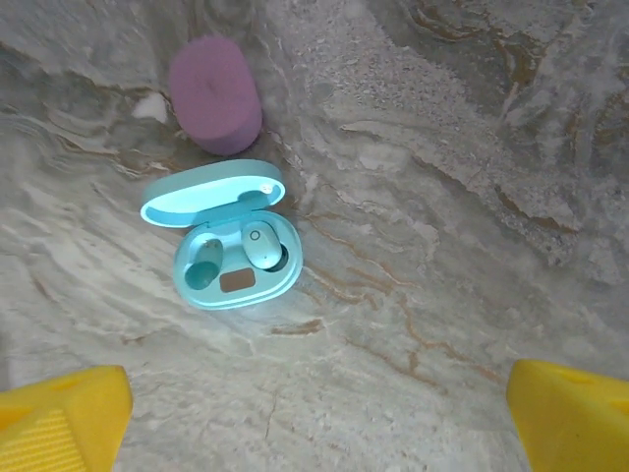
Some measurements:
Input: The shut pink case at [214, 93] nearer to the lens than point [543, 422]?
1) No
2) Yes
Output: 1
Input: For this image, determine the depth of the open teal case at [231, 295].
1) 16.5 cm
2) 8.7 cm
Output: 1
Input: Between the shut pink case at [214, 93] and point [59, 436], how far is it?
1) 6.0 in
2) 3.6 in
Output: 1
